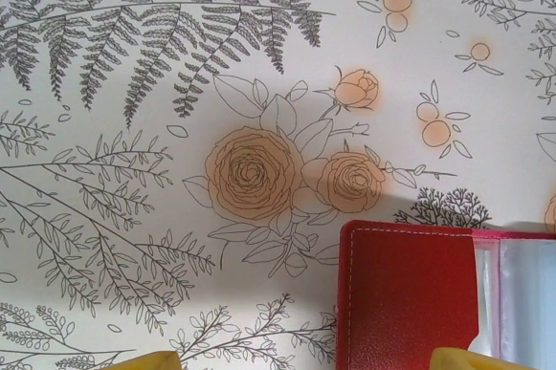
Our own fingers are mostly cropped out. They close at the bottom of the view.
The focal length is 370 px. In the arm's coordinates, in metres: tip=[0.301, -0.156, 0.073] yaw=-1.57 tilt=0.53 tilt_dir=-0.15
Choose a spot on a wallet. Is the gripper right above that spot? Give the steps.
Wallet: pixel (507, 295)
Where the gripper would land: (293, 324)
Gap right in the picture ≈ 0.092 m
Gap up in the picture ≈ 0.009 m
Picture right, in the arm's axes = (cos(yaw), sin(yaw)) = (cos(-1.57), sin(-1.57)) = (0.001, -1.000)
Picture up, in the arm's axes = (-sin(yaw), cos(yaw)) = (1.000, 0.001)
Move = gap right × picture right + gap up × picture up = 0.092 × (0.001, -1.000) + 0.009 × (1.000, 0.001) = (0.009, -0.092) m
New position = tip + move = (0.301, -0.156) + (0.009, -0.092) = (0.310, -0.248) m
Distance to move = √(0.009² + (-0.092)²) = 0.092 m
Lined up (within 0.02 m)? 0.092 ≥ 0.02, so no
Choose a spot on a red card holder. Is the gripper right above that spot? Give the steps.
Red card holder: pixel (407, 276)
Where the gripper would land: (293, 324)
Gap right in the picture ≈ 0.044 m
Gap up in the picture ≈ 0.019 m
Picture right, in the arm's axes = (cos(yaw), sin(yaw)) = (cos(-1.57), sin(-1.57)) = (0.001, -1.000)
Picture up, in the arm's axes = (-sin(yaw), cos(yaw)) = (1.000, 0.001)
Move = gap right × picture right + gap up × picture up = 0.044 × (0.001, -1.000) + 0.019 × (1.000, 0.001) = (0.019, -0.044) m
New position = tip + move = (0.301, -0.156) + (0.019, -0.044) = (0.320, -0.200) m
Distance to move = √(0.019² + (-0.044)²) = 0.048 m
Lined up (within 0.02 m)? 0.048 ≥ 0.02, so no
